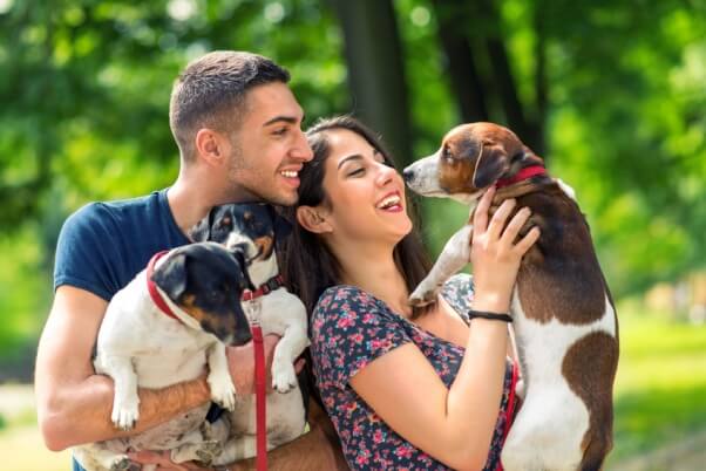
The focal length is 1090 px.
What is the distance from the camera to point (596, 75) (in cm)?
1175

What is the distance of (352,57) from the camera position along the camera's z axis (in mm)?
9148

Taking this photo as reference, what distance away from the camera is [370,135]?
3.97m

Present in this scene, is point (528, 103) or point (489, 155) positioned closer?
point (489, 155)

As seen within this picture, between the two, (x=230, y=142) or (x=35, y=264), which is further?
(x=35, y=264)

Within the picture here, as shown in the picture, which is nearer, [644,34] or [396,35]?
[396,35]

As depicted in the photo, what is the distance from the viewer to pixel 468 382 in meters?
3.23

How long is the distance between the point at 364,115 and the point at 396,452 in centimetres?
575

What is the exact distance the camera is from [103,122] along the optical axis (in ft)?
34.1

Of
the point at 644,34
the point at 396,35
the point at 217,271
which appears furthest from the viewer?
the point at 644,34

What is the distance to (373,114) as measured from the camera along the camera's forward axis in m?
8.86

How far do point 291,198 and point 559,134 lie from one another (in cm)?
1390

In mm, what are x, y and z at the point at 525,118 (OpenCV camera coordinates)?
(1909, -1288, 11992)

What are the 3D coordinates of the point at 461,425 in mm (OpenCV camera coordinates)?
(321, 564, 3219)

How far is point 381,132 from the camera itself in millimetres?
8742

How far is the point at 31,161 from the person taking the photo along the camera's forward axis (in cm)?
1028

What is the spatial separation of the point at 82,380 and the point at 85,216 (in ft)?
1.73

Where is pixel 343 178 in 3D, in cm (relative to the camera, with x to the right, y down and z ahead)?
(-3, -20, 375)

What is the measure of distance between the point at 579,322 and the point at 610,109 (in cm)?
936

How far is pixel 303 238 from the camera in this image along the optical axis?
3.85m

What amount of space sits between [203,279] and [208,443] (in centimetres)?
69

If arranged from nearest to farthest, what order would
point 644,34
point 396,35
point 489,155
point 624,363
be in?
point 489,155, point 396,35, point 644,34, point 624,363

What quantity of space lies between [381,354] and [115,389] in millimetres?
808
